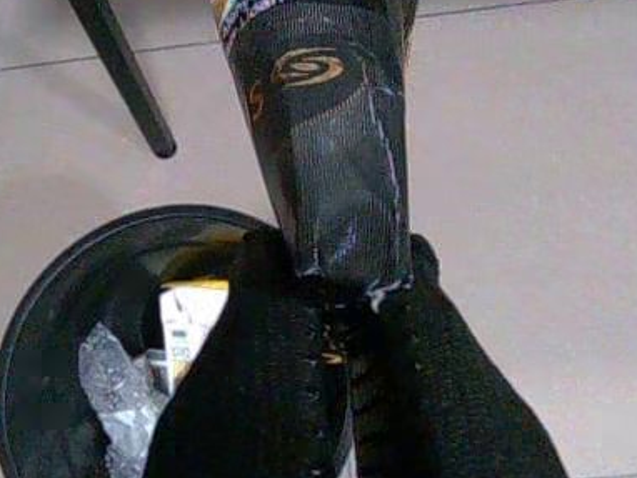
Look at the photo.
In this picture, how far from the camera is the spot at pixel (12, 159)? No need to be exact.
81 cm
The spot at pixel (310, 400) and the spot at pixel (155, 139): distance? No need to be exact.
73 cm
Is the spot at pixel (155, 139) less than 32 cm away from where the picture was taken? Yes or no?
No
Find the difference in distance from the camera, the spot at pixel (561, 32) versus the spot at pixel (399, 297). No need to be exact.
74 cm
